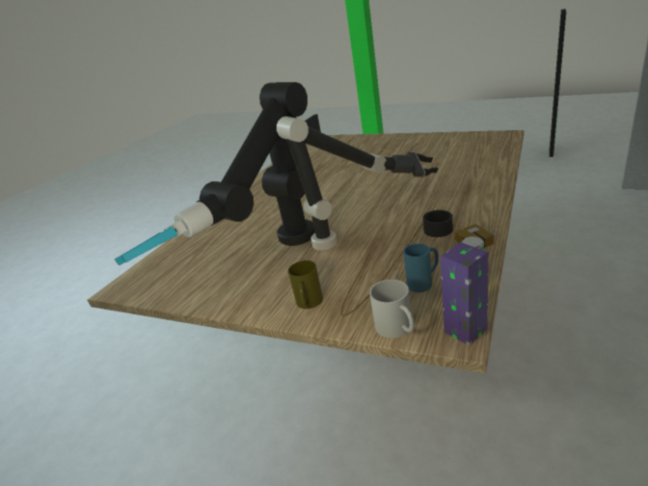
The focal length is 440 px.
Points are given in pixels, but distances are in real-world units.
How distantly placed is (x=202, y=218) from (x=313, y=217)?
1.135ft

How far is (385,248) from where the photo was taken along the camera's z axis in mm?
1314

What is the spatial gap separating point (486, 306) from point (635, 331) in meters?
1.170

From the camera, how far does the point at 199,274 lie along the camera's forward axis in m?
1.377

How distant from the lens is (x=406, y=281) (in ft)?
3.676

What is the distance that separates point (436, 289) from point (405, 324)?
0.177 m

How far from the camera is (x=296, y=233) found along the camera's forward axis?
1420 mm

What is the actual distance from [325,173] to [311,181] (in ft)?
2.305

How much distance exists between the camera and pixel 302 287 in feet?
3.498

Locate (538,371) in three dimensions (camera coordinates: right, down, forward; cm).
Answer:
(79.6, 47.8, 157.2)

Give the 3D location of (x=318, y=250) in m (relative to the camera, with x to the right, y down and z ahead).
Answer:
(-0.015, 0.022, 1.367)

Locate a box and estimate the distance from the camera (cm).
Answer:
(465, 292), 85.0 cm

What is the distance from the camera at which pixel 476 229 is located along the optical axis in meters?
1.253

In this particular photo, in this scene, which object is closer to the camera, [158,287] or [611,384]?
[158,287]

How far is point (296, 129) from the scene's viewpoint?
3.833 ft

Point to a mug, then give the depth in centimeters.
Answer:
(391,312), 94.1 centimeters

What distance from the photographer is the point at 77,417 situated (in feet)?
6.017

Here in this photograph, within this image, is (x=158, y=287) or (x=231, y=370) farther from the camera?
(x=231, y=370)

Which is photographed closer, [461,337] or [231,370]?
[461,337]
